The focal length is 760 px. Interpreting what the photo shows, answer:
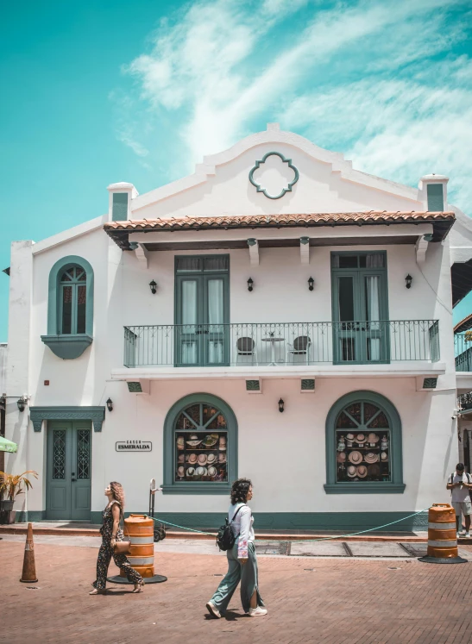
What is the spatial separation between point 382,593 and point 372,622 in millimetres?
1724

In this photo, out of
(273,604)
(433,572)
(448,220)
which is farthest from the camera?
(448,220)

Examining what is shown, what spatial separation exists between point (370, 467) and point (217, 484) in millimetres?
3415

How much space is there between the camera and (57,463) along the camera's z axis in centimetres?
1780

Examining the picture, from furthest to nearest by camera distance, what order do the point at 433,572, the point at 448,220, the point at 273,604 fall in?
the point at 448,220, the point at 433,572, the point at 273,604

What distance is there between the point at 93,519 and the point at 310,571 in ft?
21.5

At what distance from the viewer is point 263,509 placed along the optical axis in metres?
16.7

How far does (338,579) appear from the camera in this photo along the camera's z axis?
11602 millimetres

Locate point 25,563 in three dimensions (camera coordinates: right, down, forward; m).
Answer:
(-3.13, 3.59, 11.23)

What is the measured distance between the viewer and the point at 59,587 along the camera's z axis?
434 inches

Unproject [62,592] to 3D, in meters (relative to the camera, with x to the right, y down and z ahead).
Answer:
(-2.44, 3.82, 10.66)

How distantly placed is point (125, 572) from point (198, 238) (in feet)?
26.8

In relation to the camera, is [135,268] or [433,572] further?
[135,268]

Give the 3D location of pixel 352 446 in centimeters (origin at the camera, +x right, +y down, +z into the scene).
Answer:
(260, 278, 1689)

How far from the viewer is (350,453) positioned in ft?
55.4

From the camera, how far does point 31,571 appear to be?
11.2m

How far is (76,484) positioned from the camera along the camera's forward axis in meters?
17.6

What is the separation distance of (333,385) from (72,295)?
6534mm

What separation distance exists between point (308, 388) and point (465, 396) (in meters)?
9.69

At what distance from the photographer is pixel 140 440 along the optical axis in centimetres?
1719

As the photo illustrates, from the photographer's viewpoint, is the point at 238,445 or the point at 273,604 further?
the point at 238,445

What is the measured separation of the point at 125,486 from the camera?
1711 cm

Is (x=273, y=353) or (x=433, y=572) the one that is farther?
(x=273, y=353)
